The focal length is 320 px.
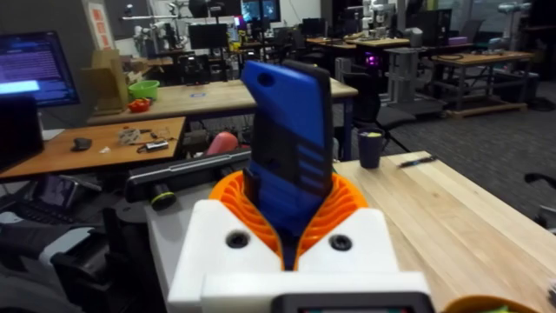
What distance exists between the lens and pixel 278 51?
493.6 cm

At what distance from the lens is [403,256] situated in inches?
22.62
